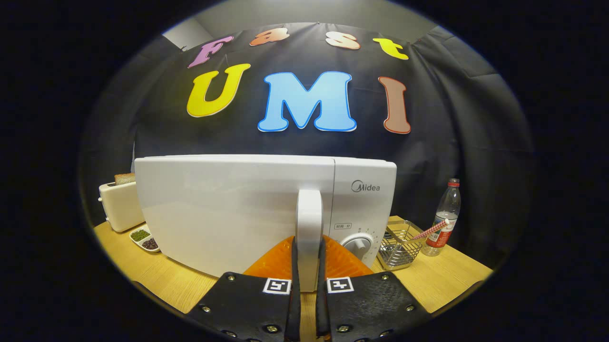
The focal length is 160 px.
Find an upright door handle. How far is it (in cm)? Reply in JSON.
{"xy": [309, 223], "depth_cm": 11.6}
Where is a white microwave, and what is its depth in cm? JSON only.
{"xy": [247, 209], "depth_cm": 14.2}
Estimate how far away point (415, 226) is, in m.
0.276
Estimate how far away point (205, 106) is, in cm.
48.1
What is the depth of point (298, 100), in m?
0.493
